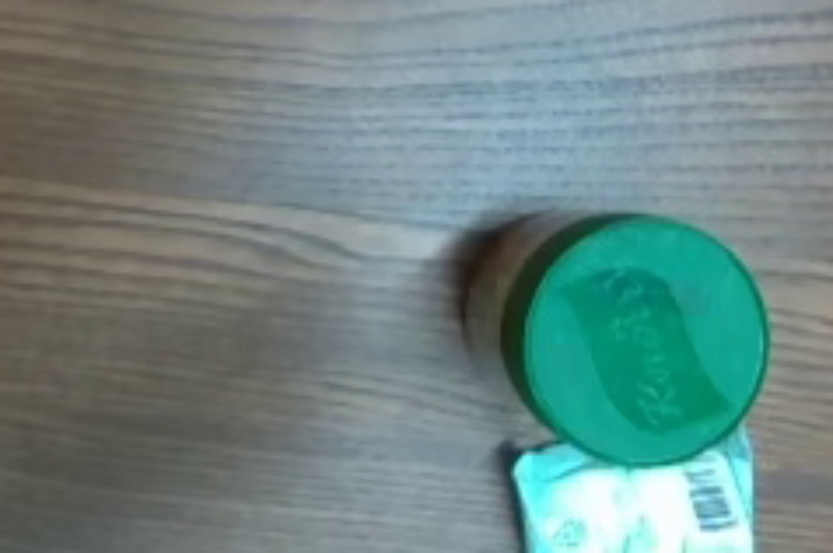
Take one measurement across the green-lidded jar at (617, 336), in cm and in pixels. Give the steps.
Real size ≈ 6.3 cm
Opposite edges: (617, 215), (617, 460)
Apparent size = 460 - 215 = 245 px
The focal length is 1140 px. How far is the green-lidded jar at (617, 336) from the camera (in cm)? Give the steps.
Distance = focal length · real size / apparent size = 1140 · 6.3 / 245 = 29.3 cm
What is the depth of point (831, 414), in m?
0.384
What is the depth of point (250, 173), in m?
0.371
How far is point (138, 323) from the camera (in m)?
0.371
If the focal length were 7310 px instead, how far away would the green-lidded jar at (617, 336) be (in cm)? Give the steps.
Distance = focal length · real size / apparent size = 7310 · 6.3 / 245 = 188.0 cm
